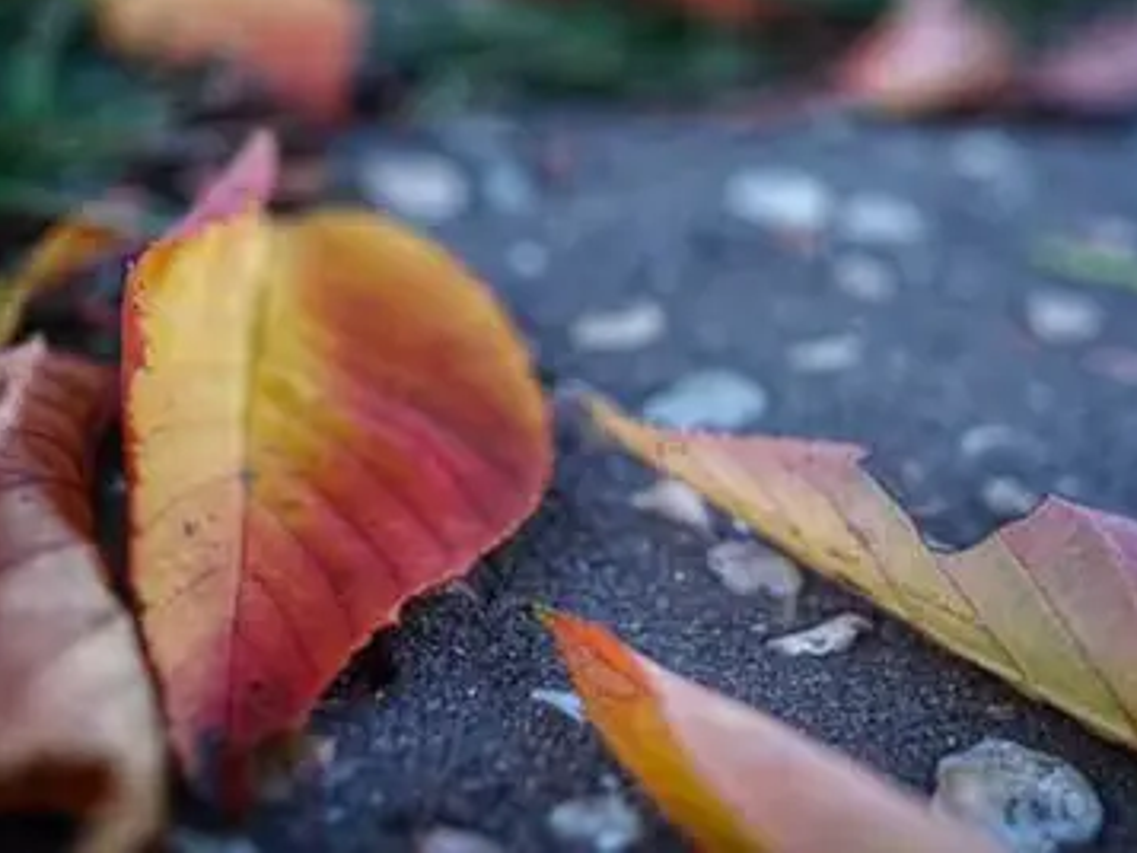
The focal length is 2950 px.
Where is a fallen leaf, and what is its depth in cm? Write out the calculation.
Location: (310, 456)
Edges: (202, 775), (386, 221)
Apparent size = sqrt((386 - 202)**2 + (775 - 221)**2) = 584 px
True size ~ 6.6 cm
Depth = focal length * true size / apparent size = 2950 * 6.6 / 584 = 33.3 cm
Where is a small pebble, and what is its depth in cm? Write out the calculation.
Location: (708, 402)
Edges: (644, 408), (765, 396)
Apparent size = sqrt((765 - 644)**2 + (408 - 396)**2) = 122 px
True size ~ 1.6 cm
Depth = focal length * true size / apparent size = 2950 * 1.6 / 122 = 38.7 cm
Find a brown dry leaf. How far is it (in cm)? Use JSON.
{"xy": [931, 42], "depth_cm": 50.5}
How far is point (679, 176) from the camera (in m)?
0.47
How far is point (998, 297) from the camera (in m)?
0.44
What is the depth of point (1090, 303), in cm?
44.4
